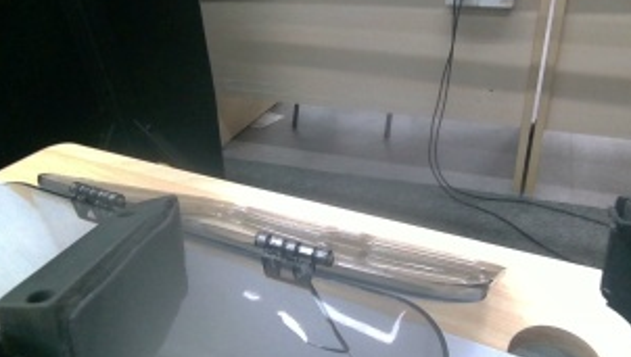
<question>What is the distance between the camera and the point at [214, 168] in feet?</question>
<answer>4.8</answer>
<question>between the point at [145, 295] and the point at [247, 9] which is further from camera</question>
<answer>point at [247, 9]</answer>
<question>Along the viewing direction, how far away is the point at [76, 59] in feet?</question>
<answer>4.5</answer>
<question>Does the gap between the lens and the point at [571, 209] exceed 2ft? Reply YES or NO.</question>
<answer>YES.</answer>
